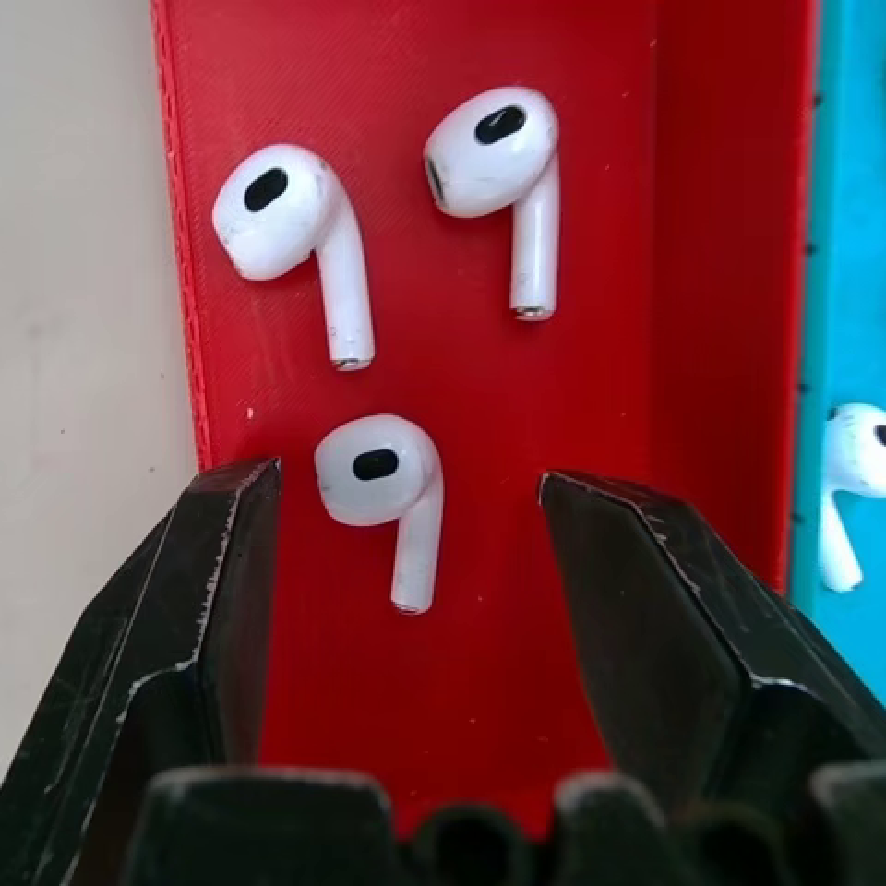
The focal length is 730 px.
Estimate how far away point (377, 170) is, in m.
0.114
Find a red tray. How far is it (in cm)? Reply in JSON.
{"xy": [658, 377], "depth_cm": 12.3}
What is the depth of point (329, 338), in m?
0.114
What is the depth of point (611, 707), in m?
0.081
